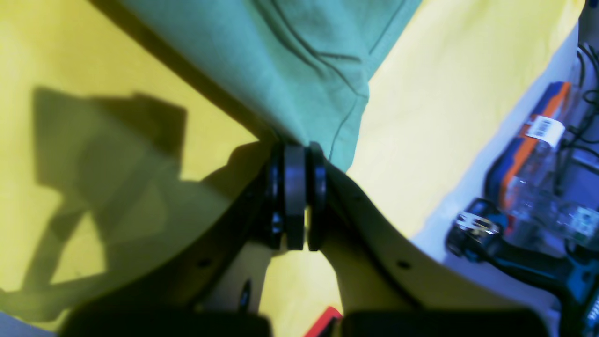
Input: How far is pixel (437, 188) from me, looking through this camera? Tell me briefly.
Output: Approximately 10.5 inches.
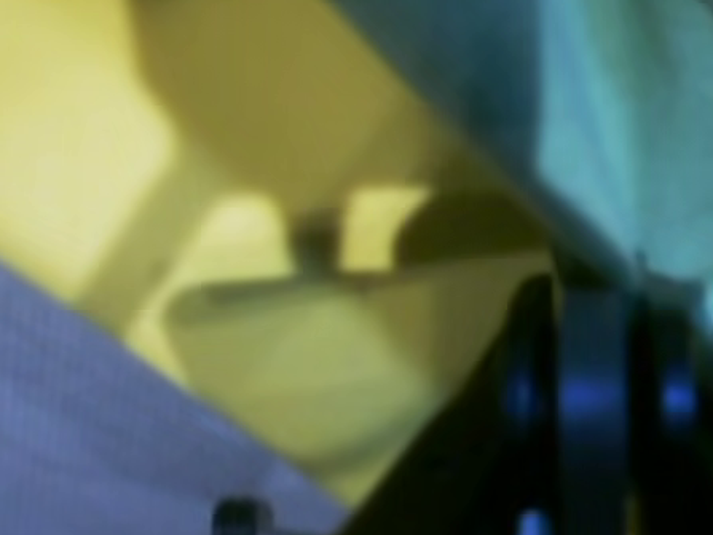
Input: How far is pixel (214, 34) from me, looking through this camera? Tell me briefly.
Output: Approximately 4.8 inches.
